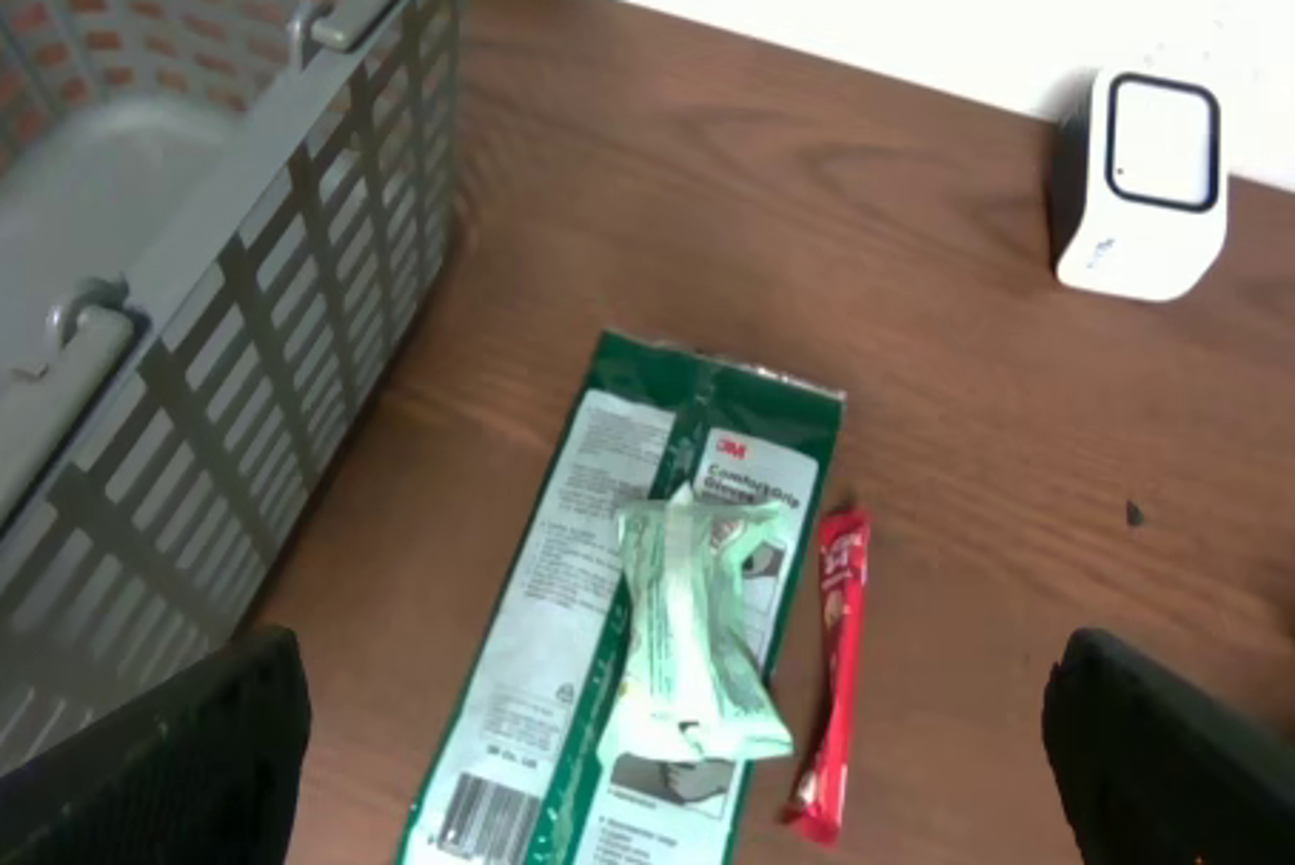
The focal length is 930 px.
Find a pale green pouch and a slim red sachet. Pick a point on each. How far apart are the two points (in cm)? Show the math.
Pale green pouch: pixel (694, 706), depth ≈ 39.0 cm
Slim red sachet: pixel (814, 812), depth ≈ 40.0 cm
Gap in the image plane ≈ 7.2 cm
Depth gap = 40.0 − 39.0 = 1.0 cm
Distance = √(gap in the image plane² + depth gap²) = √(7.2² + 1.0²) = 7.3 cm
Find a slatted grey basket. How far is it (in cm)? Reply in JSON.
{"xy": [109, 35], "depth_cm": 49.9}
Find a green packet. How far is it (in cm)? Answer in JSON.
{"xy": [711, 423], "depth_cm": 49.5}
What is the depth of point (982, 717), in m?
0.448
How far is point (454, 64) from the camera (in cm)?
37.2
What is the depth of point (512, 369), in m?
0.512
